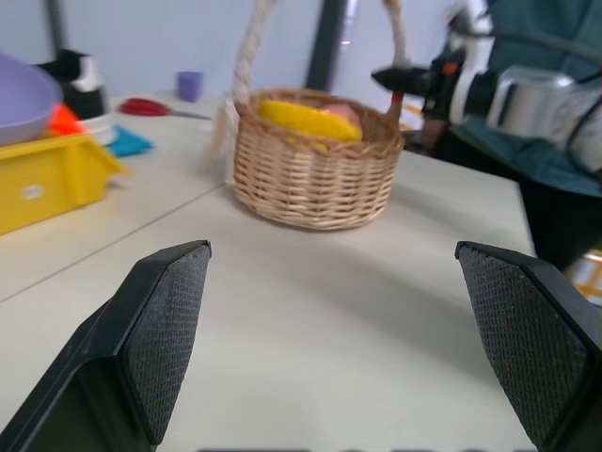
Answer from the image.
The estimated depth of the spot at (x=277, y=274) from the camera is 324mm.
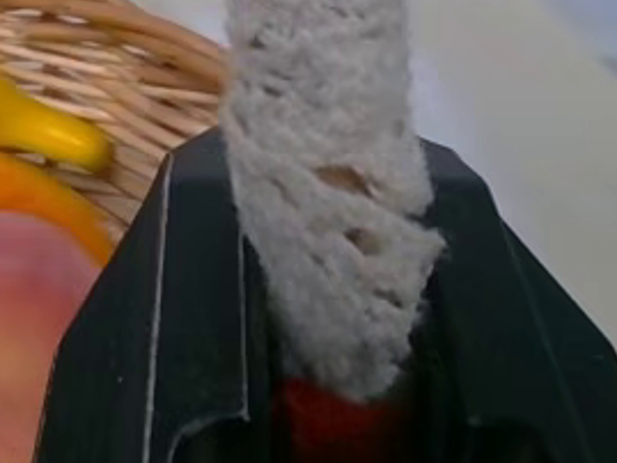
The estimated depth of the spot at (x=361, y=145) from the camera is 60mm.
